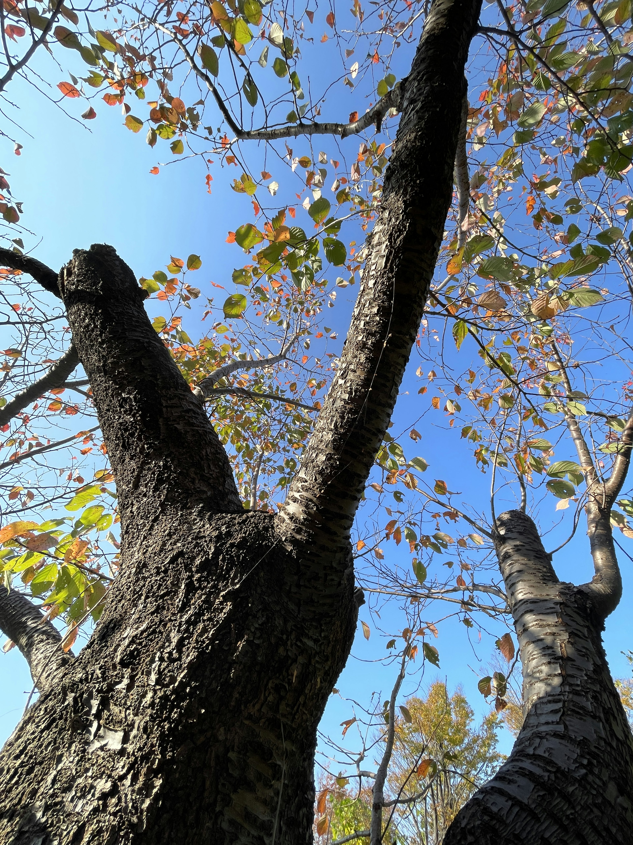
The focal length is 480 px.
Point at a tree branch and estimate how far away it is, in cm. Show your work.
Position in the image: (141, 396)
Endpoints: (80, 249), (189, 508)
Apparent size = √((189 − 80)² + (508 − 249)²) = 281 px
Real size ≈ 55.1 cm
Distance from the camera = focal length × real size / apparent size = 480 × 55.1 / 281 = 94.1 cm
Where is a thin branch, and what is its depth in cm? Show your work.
Position in the image: (300, 127)
Endpoints: (154, 25), (379, 124)
Apparent size = √((379 − 154)² + (124 − 25)²) = 246 px
Real size ≈ 58.9 cm
Distance from the camera = focal length × real size / apparent size = 480 × 58.9 / 246 = 114.9 cm
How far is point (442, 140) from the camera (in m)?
0.789
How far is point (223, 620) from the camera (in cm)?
68.4
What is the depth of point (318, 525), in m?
0.777
